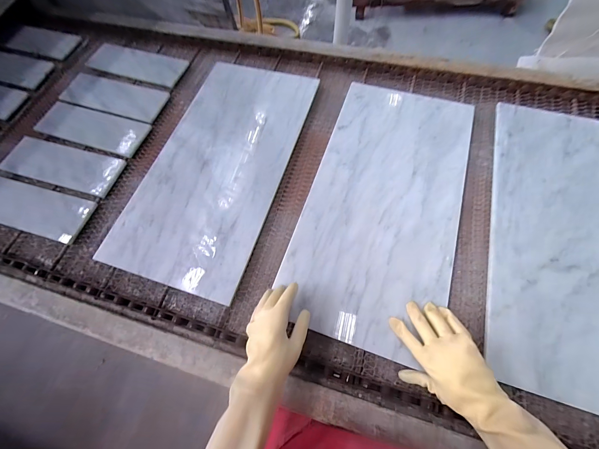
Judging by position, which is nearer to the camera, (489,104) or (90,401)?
(489,104)

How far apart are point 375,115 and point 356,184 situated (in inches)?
8.17

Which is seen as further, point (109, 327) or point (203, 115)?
point (203, 115)

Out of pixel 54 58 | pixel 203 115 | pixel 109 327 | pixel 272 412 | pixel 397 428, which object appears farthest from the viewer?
pixel 54 58

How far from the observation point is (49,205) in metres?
0.583

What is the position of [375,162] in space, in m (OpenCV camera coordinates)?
(0.172, -0.140, 0.609)

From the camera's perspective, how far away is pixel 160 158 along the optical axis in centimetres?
64.3

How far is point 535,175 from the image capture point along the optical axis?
58.8cm

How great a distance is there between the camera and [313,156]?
645 millimetres

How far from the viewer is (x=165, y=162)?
0.630m

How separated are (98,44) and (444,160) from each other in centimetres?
109.1

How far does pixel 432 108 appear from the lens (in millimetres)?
672

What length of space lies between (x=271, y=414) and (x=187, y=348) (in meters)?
0.206

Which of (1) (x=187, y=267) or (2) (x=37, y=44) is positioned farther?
(2) (x=37, y=44)

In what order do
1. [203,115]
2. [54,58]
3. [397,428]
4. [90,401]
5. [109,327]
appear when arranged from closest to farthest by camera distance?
1. [397,428]
2. [109,327]
3. [203,115]
4. [54,58]
5. [90,401]

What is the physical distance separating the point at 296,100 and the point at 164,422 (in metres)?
1.338

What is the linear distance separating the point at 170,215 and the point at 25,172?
38.0 centimetres

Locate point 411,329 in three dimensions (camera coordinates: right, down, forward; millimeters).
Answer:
(192, 181, 461)

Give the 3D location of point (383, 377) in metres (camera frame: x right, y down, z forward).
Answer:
(0.142, 0.260, 0.455)

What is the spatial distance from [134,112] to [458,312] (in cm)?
88.2

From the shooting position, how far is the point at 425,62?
0.763 m

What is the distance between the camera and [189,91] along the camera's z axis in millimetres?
752

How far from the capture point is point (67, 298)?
514 millimetres
